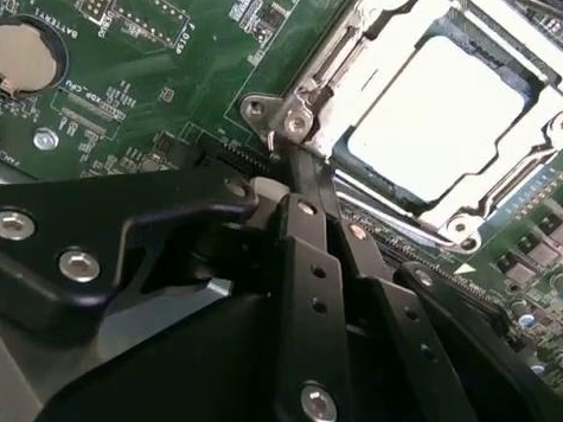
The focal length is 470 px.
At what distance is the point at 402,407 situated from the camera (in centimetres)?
7.8

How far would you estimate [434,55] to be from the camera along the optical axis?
133 millimetres

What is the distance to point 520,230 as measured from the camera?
0.176 meters

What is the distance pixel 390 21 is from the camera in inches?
5.09

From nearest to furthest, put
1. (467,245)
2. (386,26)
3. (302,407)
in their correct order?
(302,407)
(386,26)
(467,245)

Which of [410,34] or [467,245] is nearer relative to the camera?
[410,34]

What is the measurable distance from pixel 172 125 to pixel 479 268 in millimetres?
128

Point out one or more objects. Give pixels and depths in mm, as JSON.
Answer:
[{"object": "cpu", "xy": [439, 114], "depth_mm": 143}, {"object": "coin battery", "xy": [24, 51], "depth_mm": 132}, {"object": "socket", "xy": [364, 49], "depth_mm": 133}]

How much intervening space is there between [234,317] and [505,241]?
13.2 centimetres

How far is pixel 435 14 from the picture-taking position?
12.9 cm

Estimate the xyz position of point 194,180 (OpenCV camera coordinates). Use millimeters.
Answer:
(-20, -7, 109)

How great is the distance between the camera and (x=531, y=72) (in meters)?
0.140

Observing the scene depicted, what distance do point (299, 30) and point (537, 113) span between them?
0.077m

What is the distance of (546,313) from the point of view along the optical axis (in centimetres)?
19.8

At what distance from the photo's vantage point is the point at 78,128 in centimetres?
15.1

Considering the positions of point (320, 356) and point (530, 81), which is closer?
point (320, 356)

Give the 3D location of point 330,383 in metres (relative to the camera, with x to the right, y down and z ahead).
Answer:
(0.007, 0.025, 0.070)

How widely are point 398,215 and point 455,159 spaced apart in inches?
1.11
